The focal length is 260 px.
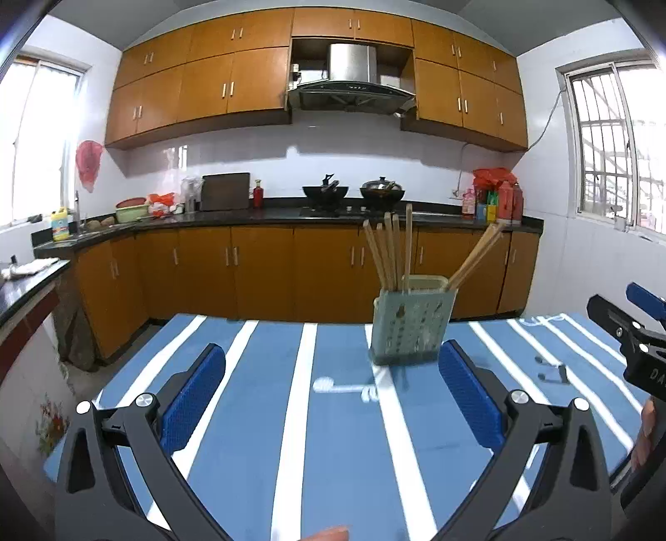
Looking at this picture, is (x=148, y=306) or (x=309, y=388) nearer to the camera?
(x=309, y=388)

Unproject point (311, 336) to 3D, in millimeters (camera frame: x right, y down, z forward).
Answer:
(-41, 135, 516)

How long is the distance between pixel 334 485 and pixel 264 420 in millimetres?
135

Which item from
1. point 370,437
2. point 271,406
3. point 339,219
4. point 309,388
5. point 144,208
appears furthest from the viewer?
point 144,208

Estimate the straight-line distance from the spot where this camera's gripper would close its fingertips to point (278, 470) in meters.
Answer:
0.22

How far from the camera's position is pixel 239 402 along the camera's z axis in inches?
12.72

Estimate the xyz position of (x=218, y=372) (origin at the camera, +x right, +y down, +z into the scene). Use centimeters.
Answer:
(-5.3, 4.8, 10.4)

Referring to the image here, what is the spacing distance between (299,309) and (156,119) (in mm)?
1815

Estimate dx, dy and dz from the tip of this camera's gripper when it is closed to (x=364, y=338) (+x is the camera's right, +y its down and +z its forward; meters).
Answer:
(0.068, 0.106, 0.382)

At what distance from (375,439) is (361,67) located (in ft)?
6.72

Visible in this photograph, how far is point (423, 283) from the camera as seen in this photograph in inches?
17.32

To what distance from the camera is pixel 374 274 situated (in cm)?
159.9

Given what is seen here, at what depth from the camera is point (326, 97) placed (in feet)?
4.90

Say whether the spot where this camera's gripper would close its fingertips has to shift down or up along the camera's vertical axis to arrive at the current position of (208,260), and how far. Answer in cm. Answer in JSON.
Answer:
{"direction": "up", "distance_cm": 9.5}

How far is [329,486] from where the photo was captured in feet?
0.67

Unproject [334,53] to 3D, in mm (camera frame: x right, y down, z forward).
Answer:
(16, -1585, 1376)

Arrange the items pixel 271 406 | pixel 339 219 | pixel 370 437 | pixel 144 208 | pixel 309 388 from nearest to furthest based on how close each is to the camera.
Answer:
pixel 370 437 → pixel 271 406 → pixel 309 388 → pixel 339 219 → pixel 144 208

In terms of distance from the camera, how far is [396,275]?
36.1 cm

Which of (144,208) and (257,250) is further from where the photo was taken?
(144,208)

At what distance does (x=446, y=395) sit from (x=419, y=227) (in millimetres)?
1329

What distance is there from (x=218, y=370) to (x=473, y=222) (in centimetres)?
199.7

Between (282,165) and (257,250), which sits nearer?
(257,250)

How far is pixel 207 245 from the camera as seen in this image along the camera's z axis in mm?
1463

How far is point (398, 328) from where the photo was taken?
0.40 meters

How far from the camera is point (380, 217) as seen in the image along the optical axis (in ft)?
5.08

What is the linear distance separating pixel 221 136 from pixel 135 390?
2074 millimetres

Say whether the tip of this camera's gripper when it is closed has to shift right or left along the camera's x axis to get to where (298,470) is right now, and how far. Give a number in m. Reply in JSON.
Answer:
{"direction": "left", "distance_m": 0.038}
